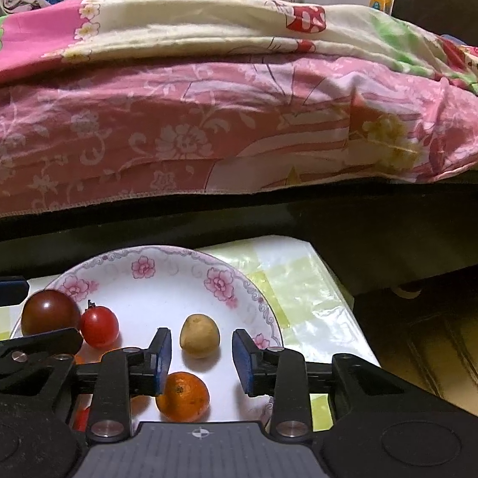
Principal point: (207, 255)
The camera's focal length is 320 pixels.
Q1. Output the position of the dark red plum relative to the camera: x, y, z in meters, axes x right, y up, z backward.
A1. (-0.097, -0.034, -0.181)

